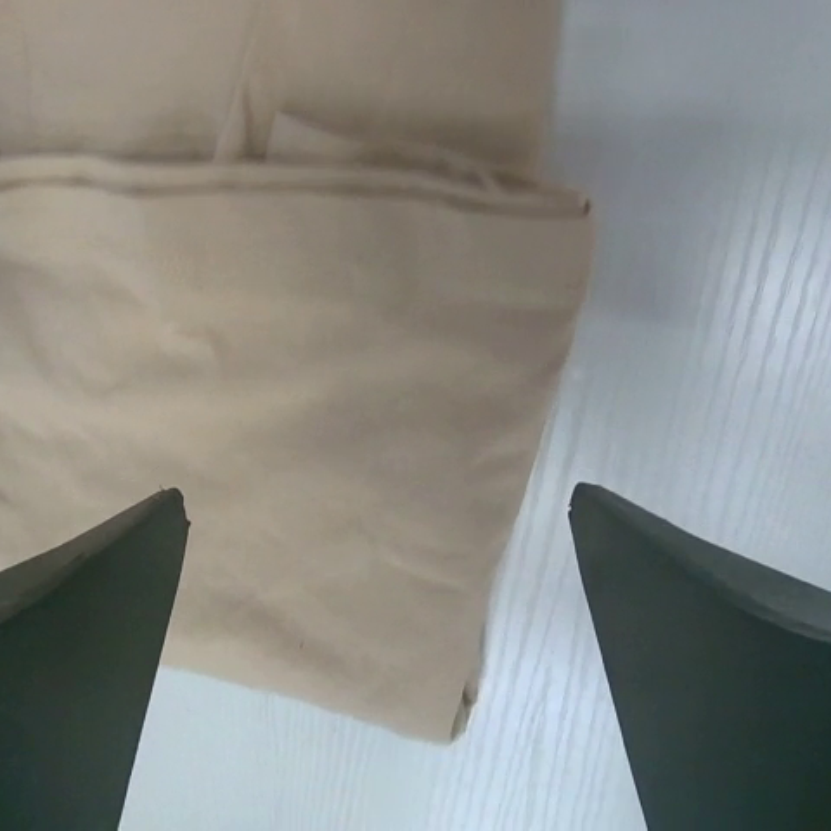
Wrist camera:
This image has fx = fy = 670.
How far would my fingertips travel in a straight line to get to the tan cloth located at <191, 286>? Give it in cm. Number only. 13.3
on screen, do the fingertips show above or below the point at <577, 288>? below
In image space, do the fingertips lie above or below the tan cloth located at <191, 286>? below
